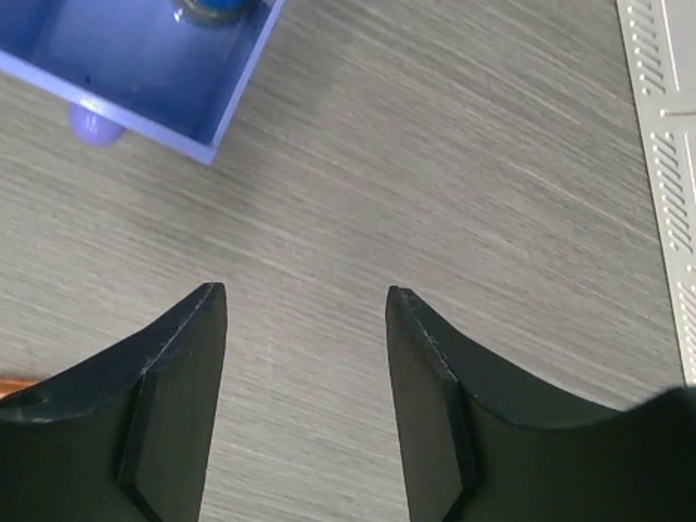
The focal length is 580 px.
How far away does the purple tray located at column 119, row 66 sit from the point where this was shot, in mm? I'd estimate 219 mm.
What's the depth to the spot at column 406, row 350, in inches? About 4.7 in.
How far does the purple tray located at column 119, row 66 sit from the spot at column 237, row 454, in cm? About 17.8 cm, straight-line.
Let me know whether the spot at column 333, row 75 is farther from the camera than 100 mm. yes
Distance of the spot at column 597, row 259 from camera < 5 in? no
